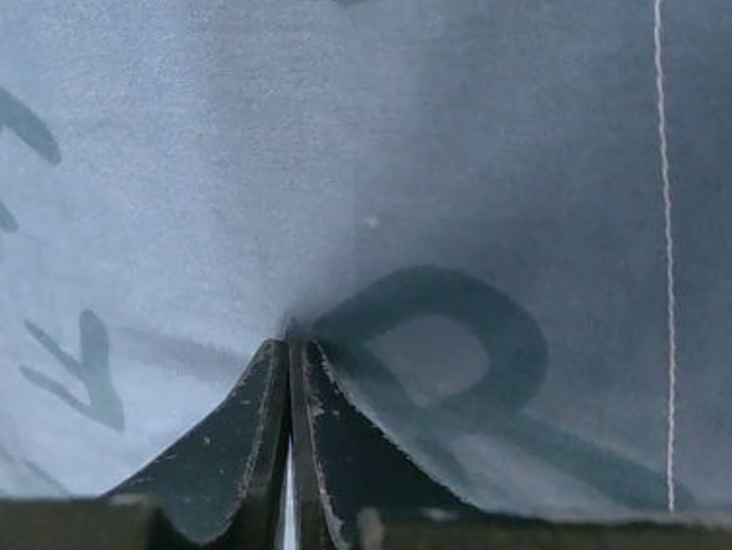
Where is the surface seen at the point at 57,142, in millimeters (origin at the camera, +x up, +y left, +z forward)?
(26, 61, 146)

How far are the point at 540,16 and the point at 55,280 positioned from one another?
0.471 ft

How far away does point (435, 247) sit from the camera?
108 millimetres

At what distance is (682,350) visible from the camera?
9.6 cm

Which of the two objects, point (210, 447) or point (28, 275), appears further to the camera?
point (28, 275)

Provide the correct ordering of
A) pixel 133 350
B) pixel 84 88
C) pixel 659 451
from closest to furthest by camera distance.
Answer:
pixel 659 451, pixel 84 88, pixel 133 350

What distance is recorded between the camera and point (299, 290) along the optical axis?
0.130 meters

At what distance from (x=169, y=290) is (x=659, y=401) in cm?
9.4

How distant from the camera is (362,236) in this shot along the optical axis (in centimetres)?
11.4

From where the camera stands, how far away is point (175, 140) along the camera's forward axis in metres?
0.125

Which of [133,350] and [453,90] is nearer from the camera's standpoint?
[453,90]

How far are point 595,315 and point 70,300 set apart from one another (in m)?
0.133

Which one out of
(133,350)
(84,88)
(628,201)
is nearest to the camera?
(628,201)

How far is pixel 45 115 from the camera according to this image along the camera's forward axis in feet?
0.467

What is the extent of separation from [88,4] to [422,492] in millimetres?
91

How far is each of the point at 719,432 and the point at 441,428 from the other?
45mm

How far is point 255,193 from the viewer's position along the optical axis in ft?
0.399

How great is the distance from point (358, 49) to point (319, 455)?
0.050 m

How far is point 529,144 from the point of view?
90 millimetres

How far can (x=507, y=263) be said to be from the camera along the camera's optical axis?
103 mm

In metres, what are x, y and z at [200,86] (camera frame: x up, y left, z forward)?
(0.029, 0.025, 0.114)

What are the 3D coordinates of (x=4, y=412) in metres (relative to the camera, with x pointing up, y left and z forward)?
(-0.051, 0.134, 0.275)
